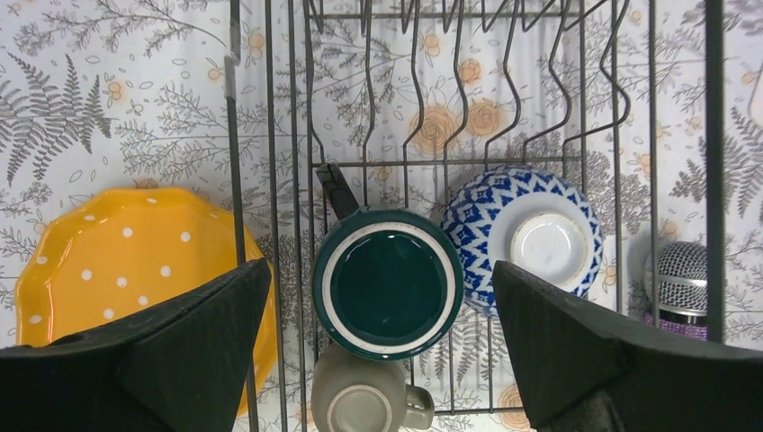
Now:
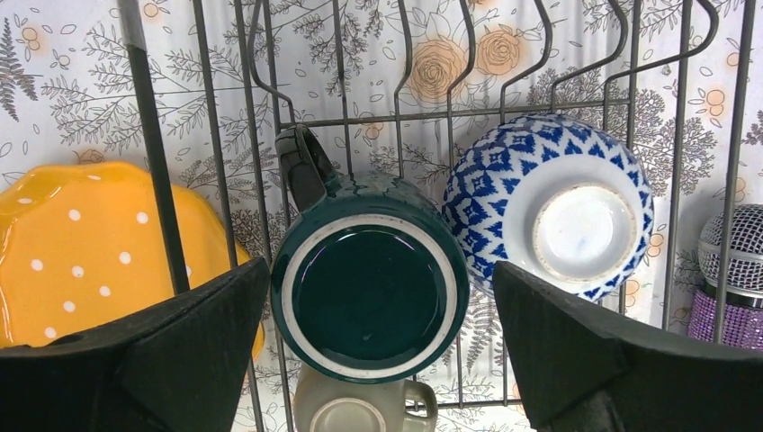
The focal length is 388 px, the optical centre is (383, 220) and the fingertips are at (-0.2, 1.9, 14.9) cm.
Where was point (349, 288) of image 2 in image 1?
[373, 279]
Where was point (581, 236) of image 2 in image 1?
[548, 252]
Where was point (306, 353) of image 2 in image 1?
[338, 330]
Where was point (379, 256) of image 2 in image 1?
[397, 255]
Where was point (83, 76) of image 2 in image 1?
[151, 120]
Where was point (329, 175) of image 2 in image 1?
[357, 199]
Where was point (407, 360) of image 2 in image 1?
[415, 338]
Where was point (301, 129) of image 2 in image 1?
[336, 164]
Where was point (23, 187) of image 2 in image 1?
[90, 207]
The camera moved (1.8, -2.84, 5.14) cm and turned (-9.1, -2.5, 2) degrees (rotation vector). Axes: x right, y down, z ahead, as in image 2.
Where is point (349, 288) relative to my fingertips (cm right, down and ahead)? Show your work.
In image 1: (373, 279)
Lens distortion: small
Corrected for the turn = (373, 279) rotated by (9.1, 2.5, -2) degrees = (391, 217)
Shift in y = 217 - 288 = -71 px
Pixels from centre = 217 - 220 = -3 px
Depth = (focal length * move down - pixels from centre * move ahead) / shift = (388 * (-2.84) - (-3) * 5.14) / (-71) = (-1101.92 - (-15.42)) / (-71) = -1086.5 / (-71) = 15.3 cm
Right of the camera = (x - centre x) * depth / focal length = (349 - 383) * 15.3 / 388 = -1.3 cm
Down from the camera = (y - centre y) * depth / focal length = (288 - 220) * 15.3 / 388 = 2.7 cm
Offset = (right, down, depth) - fingertips = (-1.3, 2.7, 15.3) - (-0.2, 1.9, 14.9) = (-1.1, 0.8, 0.4) cm
Would closing now pinch that exact spot? yes
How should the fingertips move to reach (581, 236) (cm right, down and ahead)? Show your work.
In image 1: (548, 252)
Lens distortion: small
Corrected for the turn = (548, 252) rotated by (9.1, 2.5, -2) degrees = (568, 184)
Shift in y = 184 - 236 = -52 px
Pixels from centre = 184 - 220 = -36 px
Depth = (focal length * move down - pixels from centre * move ahead) / shift = (388 * (-2.84) - (-36) * 5.14) / (-52) = (-1101.92 - (-185.04)) / (-52) = -916.88 / (-52) = 17.6 cm
Right of the camera = (x - centre x) * depth / focal length = (581 - 383) * 17.6 / 388 = 9.0 cm
Down from the camera = (y - centre y) * depth / focal length = (236 - 220) * 17.6 / 388 = 0.7 cm
Offset = (right, down, depth) - fingertips = (9.0, 0.7, 17.6) - (-0.2, 1.9, 14.9) = (9.2, -1.2, 2.7) cm
Would closing now pinch that exact spot? no
